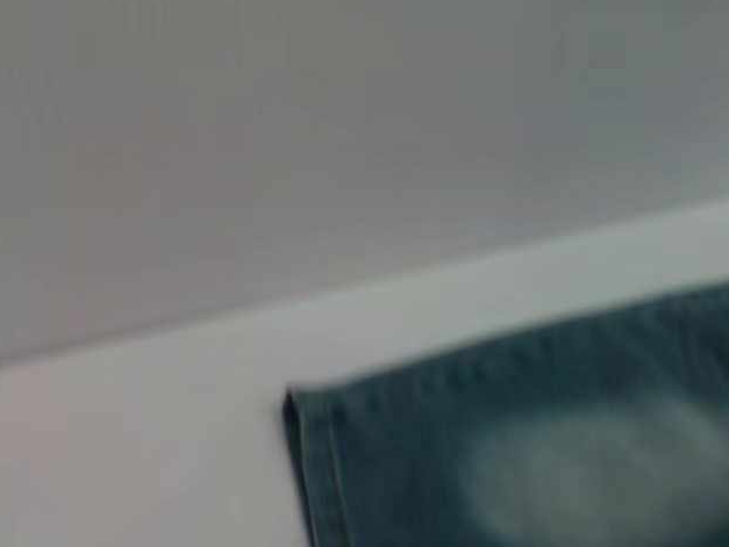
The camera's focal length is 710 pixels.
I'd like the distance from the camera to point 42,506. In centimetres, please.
35.9 cm
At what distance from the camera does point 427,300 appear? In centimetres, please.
49.5 cm
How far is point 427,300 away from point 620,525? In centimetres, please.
19.3 cm
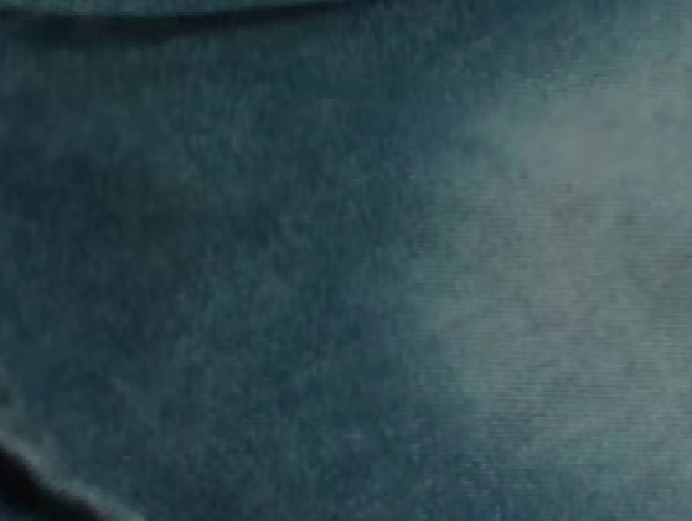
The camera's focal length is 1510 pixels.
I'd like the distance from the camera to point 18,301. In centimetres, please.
21.3 cm
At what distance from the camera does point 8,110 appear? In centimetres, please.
21.8 cm
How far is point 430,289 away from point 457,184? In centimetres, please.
1.8 cm
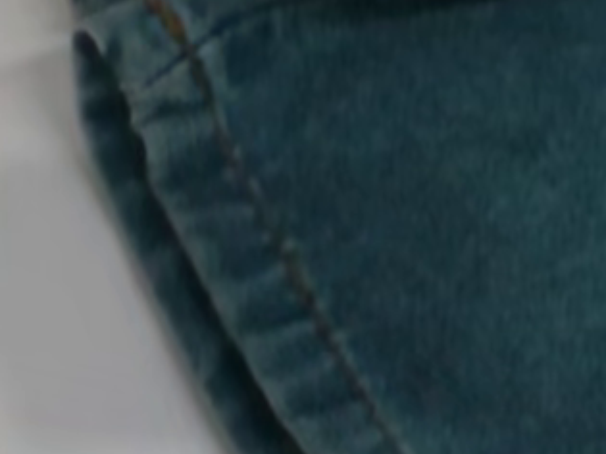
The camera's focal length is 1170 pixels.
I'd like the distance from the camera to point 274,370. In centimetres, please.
20.4 cm
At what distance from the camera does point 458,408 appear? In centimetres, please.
20.0 cm
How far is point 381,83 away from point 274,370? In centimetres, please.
5.7 cm
